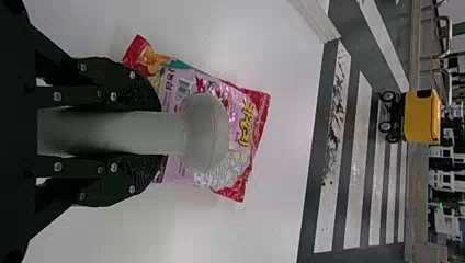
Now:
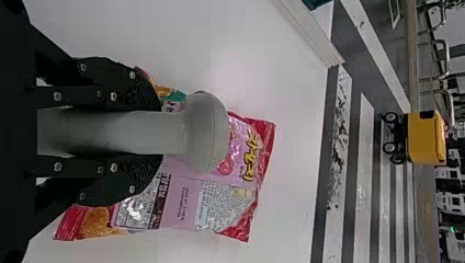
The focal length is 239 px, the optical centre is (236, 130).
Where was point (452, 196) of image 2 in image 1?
[443, 174]
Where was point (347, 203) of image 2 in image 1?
[341, 179]
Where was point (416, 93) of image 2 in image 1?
[415, 72]
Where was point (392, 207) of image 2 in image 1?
[384, 184]
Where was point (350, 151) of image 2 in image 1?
[346, 130]
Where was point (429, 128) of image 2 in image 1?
[425, 107]
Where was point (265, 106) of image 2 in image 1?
[261, 79]
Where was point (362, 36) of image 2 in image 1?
[363, 12]
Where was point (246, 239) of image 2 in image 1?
[241, 200]
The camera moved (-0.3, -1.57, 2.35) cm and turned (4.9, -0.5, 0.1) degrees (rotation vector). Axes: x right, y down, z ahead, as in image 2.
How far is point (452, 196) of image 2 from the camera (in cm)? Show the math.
In image 1: (443, 174)
Lens distortion: small
Corrected for the turn = (443, 174) rotated by (-4.9, 0.5, -0.1) degrees = (451, 196)
Parallax in x = 451 − 452 = -1 px, too small to triangulate
Depth ≈ 674.8 cm
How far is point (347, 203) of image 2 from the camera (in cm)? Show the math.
In image 1: (341, 179)
Lens distortion: small
Corrected for the turn = (341, 179) rotated by (-4.9, 0.5, -0.1) degrees = (346, 201)
Parallax in y = 201 − 203 = -2 px, too small to triangulate
Depth ≈ 254.6 cm
